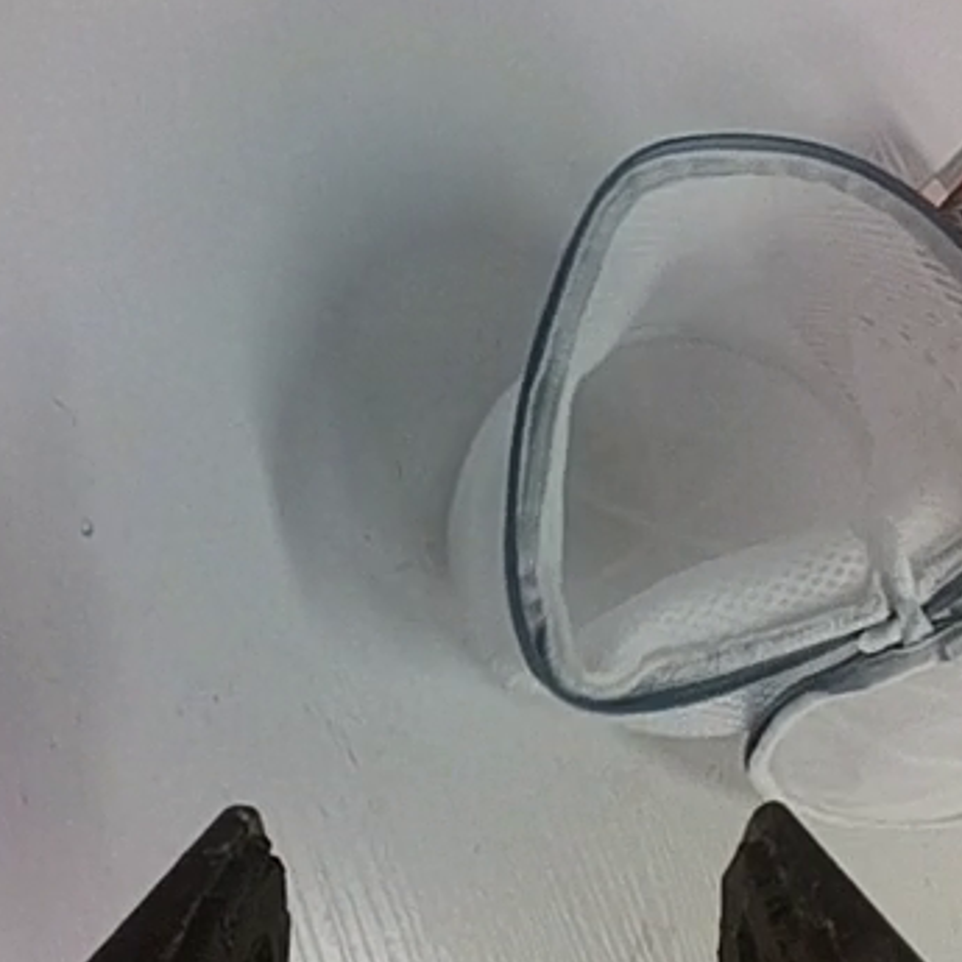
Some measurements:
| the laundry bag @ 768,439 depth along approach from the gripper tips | 28.5 centimetres |
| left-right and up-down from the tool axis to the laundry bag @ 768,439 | right by 10.8 centimetres, down by 11.1 centimetres |
